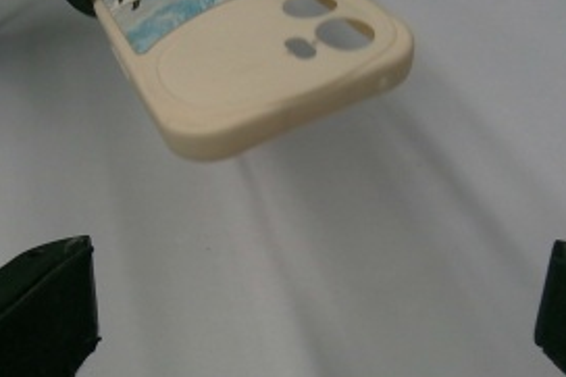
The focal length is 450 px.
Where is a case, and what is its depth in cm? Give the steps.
Pixel: (246, 55)
Opposite edges: (124, 74), (411, 35)
Apparent span = √((411 − 124)² + (74 − 35)²) = 290 px
Physical span ≈ 9.0 cm
Depth = focal length × physical span / apparent span = 450 × 9.0 / 290 = 14.0 cm
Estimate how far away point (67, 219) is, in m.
0.280
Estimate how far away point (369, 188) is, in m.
0.250
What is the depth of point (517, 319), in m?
0.200
